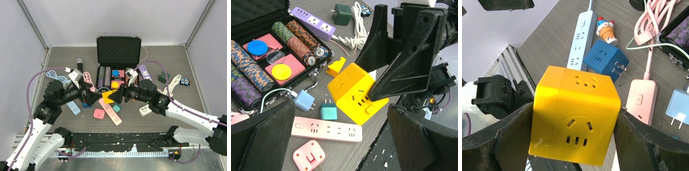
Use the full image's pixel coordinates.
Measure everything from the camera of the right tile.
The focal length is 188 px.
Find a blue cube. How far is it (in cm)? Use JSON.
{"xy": [606, 61], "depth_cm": 35.7}
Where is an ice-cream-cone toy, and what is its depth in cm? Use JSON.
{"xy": [606, 29], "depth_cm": 41.8}
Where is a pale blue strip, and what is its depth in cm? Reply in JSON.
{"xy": [579, 34], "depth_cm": 47.0}
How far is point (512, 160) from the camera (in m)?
0.098
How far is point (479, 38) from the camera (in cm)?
64.6
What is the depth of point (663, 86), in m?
0.338
